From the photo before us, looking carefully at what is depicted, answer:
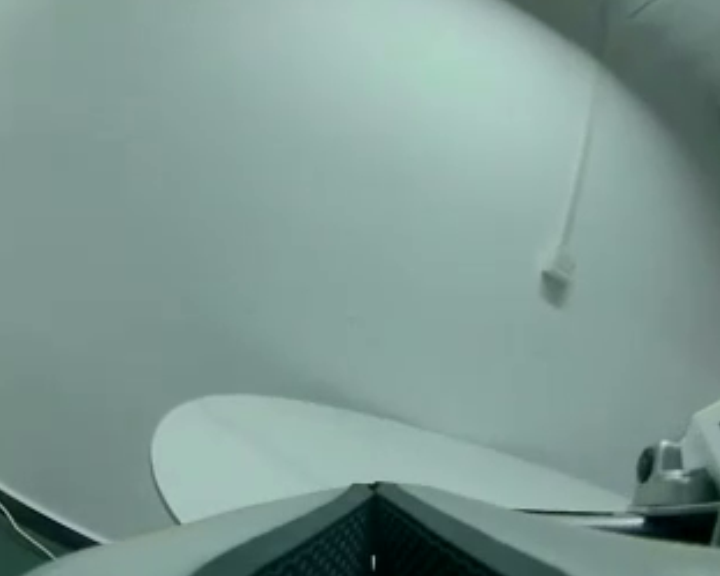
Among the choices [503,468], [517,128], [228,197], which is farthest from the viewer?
[517,128]

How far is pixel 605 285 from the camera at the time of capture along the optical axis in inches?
38.20

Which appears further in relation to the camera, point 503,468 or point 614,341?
point 614,341

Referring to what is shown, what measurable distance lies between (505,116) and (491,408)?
2.808ft

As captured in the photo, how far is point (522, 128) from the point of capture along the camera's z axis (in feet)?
3.105

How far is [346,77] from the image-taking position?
87.8cm

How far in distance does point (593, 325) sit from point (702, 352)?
68.4cm

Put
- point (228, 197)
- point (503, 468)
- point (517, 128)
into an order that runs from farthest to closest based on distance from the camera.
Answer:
point (517, 128), point (228, 197), point (503, 468)

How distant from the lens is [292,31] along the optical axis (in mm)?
861

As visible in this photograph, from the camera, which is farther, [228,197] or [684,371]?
[684,371]

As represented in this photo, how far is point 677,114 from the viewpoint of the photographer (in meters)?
1.071

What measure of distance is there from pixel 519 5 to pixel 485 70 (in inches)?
14.56

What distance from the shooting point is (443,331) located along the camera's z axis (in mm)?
887

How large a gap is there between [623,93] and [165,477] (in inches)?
65.30

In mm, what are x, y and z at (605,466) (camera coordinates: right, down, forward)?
(847, 610, 954)

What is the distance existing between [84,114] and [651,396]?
2.005m

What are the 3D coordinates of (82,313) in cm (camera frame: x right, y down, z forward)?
(-70.0, 5.3, 75.7)

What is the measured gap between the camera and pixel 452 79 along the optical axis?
3.021 ft

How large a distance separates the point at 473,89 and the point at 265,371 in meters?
0.973

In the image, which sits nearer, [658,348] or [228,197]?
[228,197]

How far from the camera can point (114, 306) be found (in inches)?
30.43

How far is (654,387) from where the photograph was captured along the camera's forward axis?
99.6cm

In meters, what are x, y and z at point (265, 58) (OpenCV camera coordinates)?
(-0.259, -0.618, 0.848)
